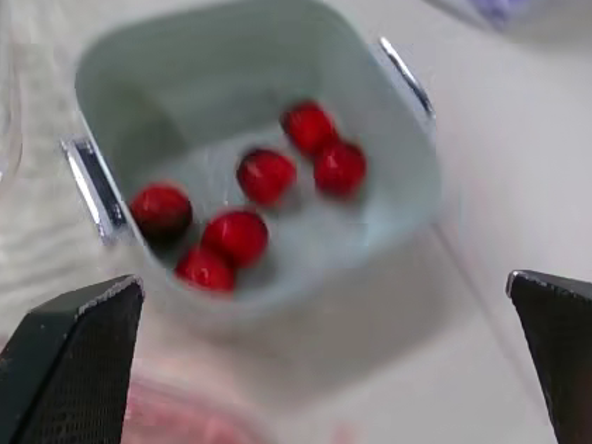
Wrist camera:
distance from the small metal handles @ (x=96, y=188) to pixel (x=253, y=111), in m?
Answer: about 0.124 m
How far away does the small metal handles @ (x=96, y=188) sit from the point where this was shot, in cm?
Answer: about 21.1 cm
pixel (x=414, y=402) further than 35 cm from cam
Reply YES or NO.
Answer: NO
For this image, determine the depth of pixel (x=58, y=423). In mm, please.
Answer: about 63 mm
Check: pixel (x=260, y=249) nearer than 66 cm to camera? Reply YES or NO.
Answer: YES
